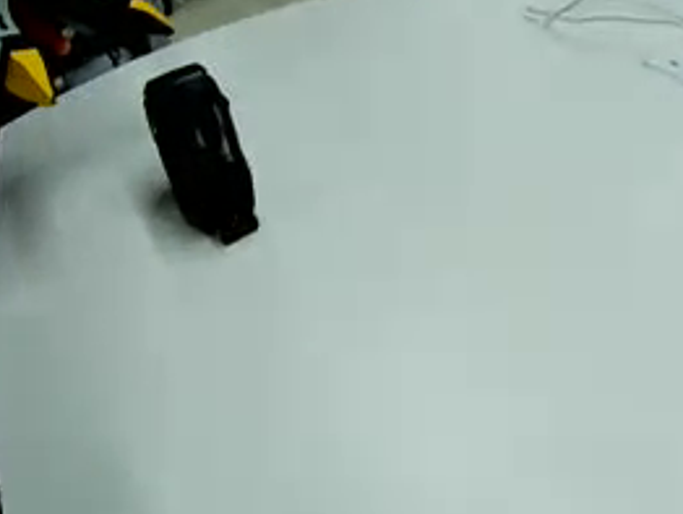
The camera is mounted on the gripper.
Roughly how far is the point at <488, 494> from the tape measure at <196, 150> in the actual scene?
About 9.3 inches.
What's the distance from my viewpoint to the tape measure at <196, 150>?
About 12.1 inches.
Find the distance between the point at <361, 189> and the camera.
About 12.8 inches.
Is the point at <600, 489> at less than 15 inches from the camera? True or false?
True.
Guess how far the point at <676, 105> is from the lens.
About 14.0 inches.
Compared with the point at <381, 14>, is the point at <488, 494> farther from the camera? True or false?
False.
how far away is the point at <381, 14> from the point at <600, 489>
About 21.1 inches.
